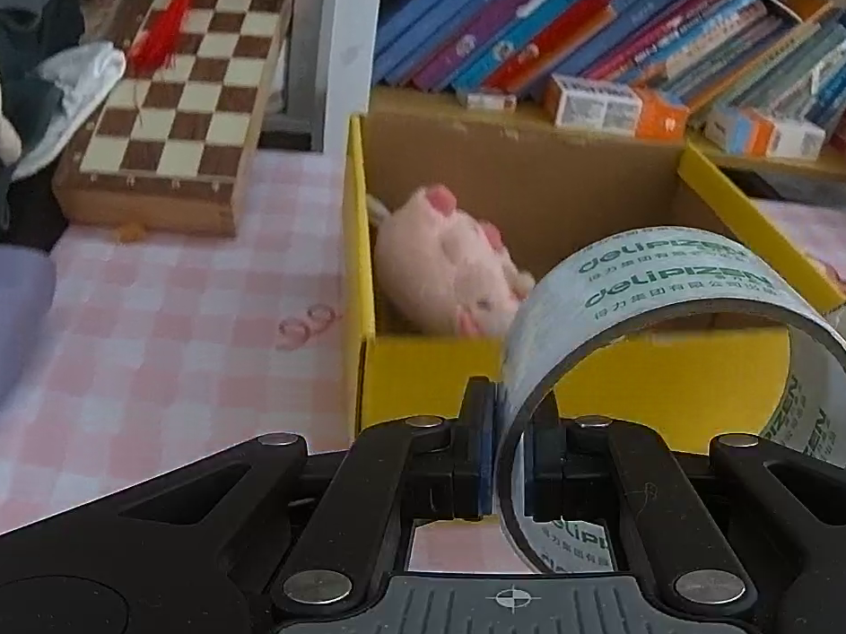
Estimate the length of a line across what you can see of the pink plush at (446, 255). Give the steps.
Physical size: about 7.1 cm
Edge pixels: (401, 312), (475, 220)
Size in the image = sqrt((475 - 401)^2 + (312 - 220)^2) = 118 px
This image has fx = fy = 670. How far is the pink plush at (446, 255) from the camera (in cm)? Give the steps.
Distance from the camera = focal length * physical size / size in the image = 670 * 7.1 / 118 = 40.3 cm
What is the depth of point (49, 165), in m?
0.43
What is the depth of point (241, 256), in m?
0.45
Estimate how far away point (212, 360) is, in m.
0.36
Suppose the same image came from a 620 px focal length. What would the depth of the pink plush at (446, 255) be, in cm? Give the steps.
Distance from the camera = focal length * physical size / size in the image = 620 * 7.1 / 118 = 37.3 cm
